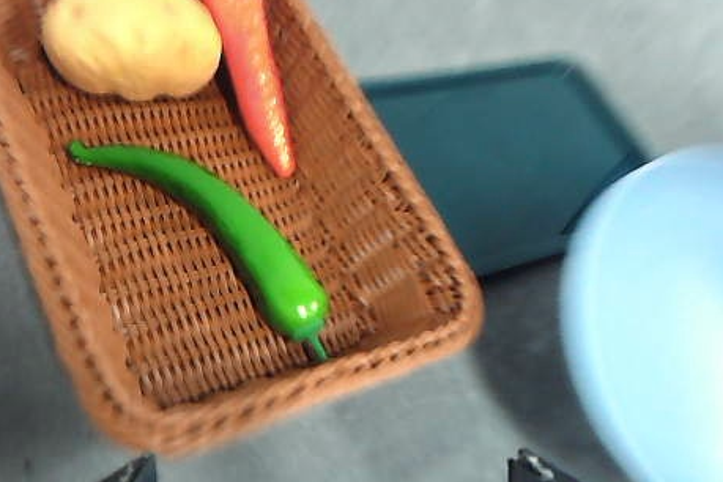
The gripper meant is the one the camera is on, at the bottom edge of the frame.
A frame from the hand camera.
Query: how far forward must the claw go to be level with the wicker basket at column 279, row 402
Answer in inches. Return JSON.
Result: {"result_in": 6.0}
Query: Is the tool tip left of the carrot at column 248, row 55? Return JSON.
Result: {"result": false}
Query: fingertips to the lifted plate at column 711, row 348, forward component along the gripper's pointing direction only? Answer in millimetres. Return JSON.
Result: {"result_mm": 264}
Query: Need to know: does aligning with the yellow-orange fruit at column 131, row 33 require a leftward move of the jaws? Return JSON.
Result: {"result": true}
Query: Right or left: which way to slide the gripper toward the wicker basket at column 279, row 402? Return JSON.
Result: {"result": "left"}
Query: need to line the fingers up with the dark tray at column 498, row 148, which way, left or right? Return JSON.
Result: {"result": "right"}
